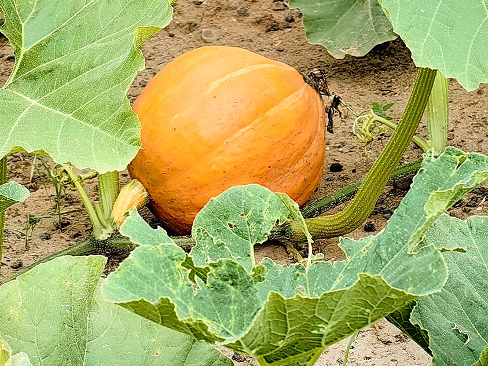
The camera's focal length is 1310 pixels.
> Can the hand, opened 0.09m, get around the curled tendril located at x=368, y=127? Yes or no?
Yes
> How much does the orange pumpkin located at x=226, y=131 measure along its longest side? Answer in a sentence.
That's around 0.25m.
> Guess how far the orange pumpkin located at x=226, y=131 is from the lens. Tell me briefly.
1.57m from the camera.
